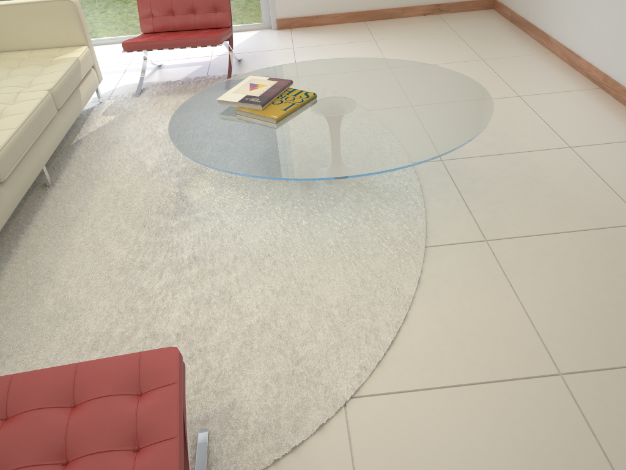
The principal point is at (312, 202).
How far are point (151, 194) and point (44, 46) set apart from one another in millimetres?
1587

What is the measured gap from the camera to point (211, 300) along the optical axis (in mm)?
2121

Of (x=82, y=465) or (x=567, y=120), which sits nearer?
(x=82, y=465)

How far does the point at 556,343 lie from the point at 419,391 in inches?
20.2

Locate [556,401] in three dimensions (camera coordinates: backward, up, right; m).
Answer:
(-1.65, -0.61, 0.74)

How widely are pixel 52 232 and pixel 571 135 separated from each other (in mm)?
2766

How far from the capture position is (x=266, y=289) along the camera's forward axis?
215cm

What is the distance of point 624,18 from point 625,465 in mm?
2680

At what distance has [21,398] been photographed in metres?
1.34

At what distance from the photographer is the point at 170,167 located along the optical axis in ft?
9.94

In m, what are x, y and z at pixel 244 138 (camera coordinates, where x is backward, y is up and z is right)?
(-2.38, 0.28, -0.30)

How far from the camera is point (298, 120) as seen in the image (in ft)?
8.17

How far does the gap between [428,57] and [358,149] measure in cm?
227

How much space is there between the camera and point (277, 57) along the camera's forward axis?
14.6 ft

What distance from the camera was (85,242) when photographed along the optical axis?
8.21ft

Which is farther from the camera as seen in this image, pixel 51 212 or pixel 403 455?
pixel 51 212

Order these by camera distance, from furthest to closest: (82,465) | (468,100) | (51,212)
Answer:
(51,212)
(468,100)
(82,465)

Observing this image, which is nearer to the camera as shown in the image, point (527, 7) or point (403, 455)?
point (403, 455)

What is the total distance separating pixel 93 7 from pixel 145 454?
4.67m

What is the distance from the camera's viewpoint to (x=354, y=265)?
2.23 meters

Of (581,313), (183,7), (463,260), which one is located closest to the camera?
(581,313)

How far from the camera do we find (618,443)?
153cm

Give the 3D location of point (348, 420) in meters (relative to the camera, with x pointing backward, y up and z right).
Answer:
(-1.65, -0.66, 0.11)
